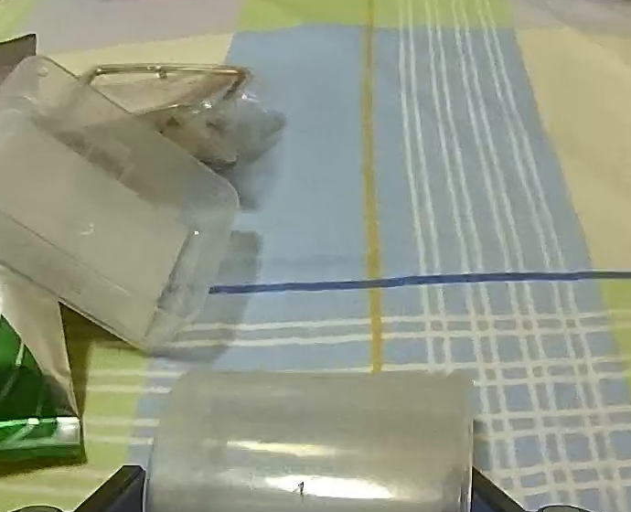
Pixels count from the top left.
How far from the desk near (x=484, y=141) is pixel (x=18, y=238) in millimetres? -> Approx. 179 mm
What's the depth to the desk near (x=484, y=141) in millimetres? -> Approx. 268 mm
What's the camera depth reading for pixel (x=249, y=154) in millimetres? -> Approx. 266 mm
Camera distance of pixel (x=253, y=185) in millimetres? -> Approx. 256 mm
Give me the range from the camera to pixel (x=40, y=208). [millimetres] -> Approx. 197 mm
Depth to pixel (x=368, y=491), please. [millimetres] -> Approx. 121 mm
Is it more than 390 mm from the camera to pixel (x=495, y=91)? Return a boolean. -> False
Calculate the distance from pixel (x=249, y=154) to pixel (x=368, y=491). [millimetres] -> Approx. 172 mm
